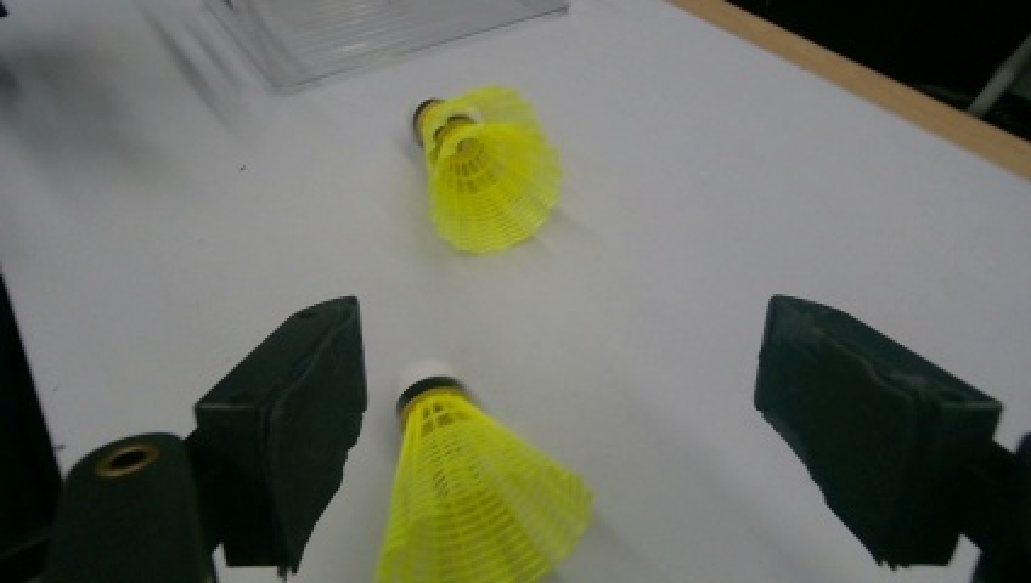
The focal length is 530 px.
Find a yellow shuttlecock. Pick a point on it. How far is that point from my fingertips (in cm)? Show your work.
Where the fingertips would meet: pixel (555, 331), depth ≈ 11.2 cm
Yellow shuttlecock: pixel (492, 156), depth ≈ 26.3 cm
Forward = object depth - fingertip depth = 26.3 - 11.2 = 15.1 cm
Right of the fingertips ≈ -1.9 cm
Down from the fingertips ≈ -7.6 cm
Total distance = √(forward² + right² + down²) = √(15.1² + (-1.9)² + (-7.6)²) = 17.0 cm
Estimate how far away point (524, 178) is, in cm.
26.5
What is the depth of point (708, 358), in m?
0.231
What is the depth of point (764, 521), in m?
0.190
